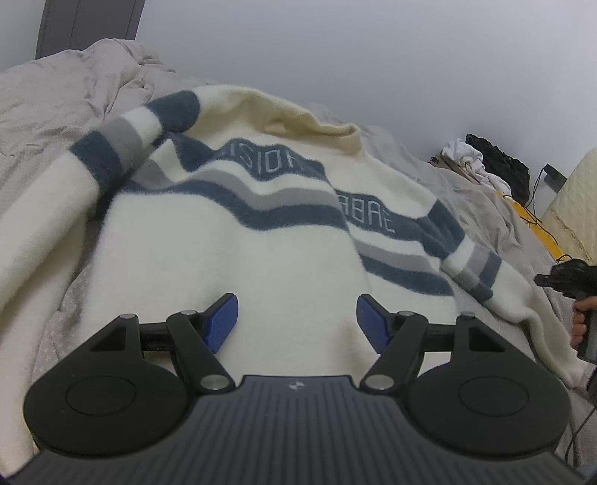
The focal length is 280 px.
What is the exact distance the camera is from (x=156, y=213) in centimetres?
21.2

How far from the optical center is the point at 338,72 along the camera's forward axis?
3.490 ft

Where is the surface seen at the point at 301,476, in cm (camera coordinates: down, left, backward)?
(4.1, 0.0, -3.5)

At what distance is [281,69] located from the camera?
106.4cm

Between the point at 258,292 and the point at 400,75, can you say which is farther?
the point at 400,75

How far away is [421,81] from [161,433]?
4.501 ft

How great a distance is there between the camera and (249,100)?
0.43 m

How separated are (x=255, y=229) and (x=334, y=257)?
0.07 meters

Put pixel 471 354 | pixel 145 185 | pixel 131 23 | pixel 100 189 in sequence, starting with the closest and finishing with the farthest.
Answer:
pixel 471 354 → pixel 100 189 → pixel 145 185 → pixel 131 23

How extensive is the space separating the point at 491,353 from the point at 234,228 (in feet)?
0.68

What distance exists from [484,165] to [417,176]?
77.7 cm

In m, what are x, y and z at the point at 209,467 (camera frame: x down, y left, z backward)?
(0.041, 0.016, -0.036)

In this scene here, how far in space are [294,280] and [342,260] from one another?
4.9cm

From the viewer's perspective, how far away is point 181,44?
980 mm

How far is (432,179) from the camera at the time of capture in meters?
0.70

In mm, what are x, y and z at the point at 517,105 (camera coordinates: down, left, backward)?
(-686, -1134, -1033)

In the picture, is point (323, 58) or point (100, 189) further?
point (323, 58)

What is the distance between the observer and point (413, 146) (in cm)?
124.6

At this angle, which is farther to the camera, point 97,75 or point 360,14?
point 360,14

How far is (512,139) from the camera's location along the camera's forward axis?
115.8 cm

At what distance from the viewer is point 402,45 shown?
0.96m

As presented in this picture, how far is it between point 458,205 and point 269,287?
0.65 metres

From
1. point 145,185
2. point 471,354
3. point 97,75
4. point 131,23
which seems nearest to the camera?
point 471,354
